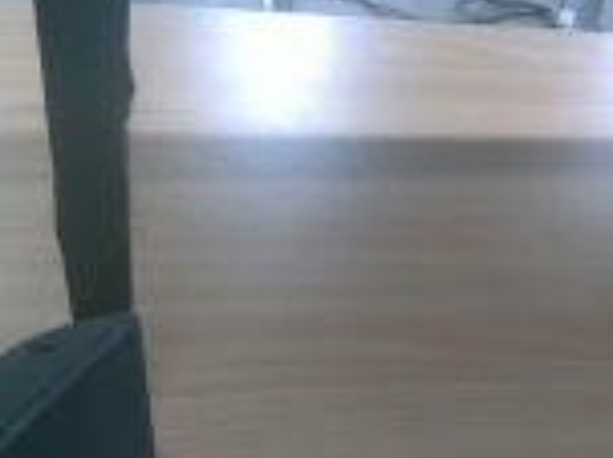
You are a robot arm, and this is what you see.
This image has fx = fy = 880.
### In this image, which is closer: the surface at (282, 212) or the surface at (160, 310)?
surface at (160, 310)

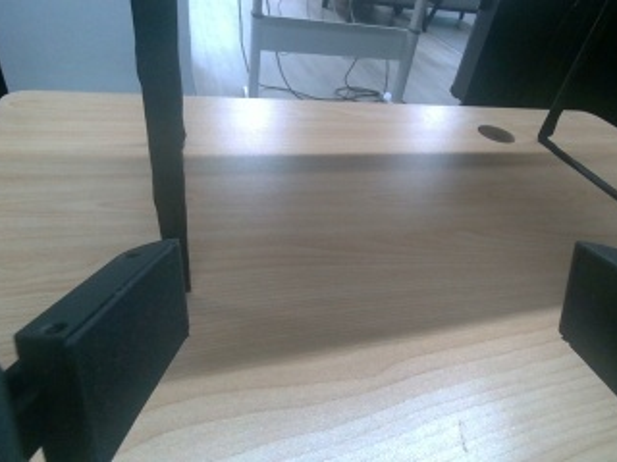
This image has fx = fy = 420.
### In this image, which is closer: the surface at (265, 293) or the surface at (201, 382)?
surface at (201, 382)

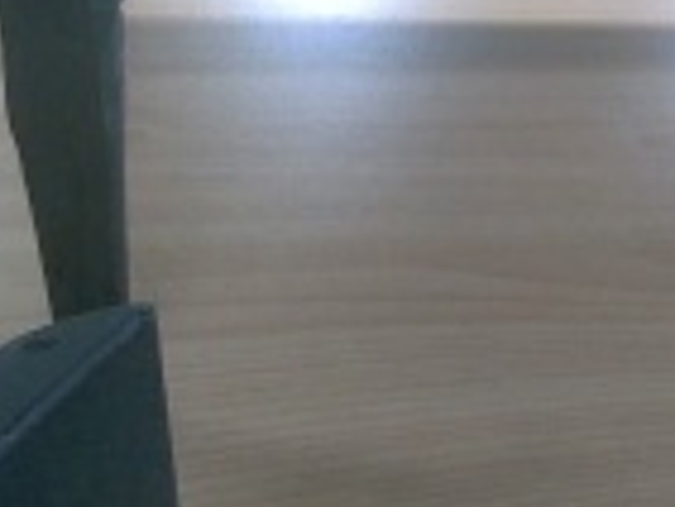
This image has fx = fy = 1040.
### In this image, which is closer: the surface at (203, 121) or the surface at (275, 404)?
surface at (275, 404)

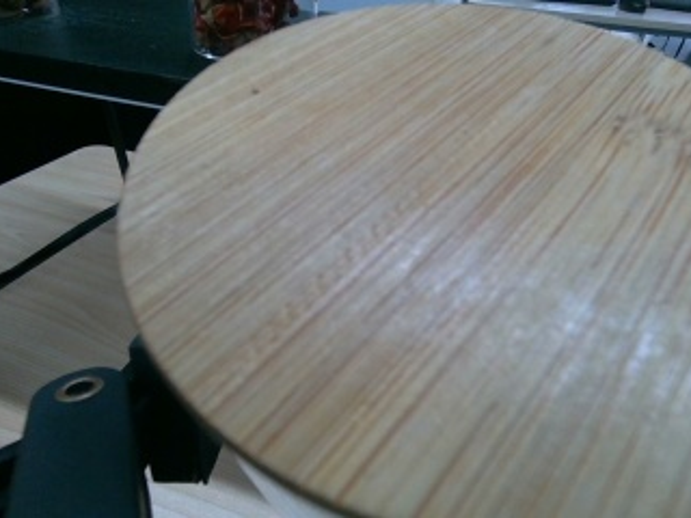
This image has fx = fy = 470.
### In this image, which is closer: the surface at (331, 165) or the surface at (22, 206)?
surface at (331, 165)

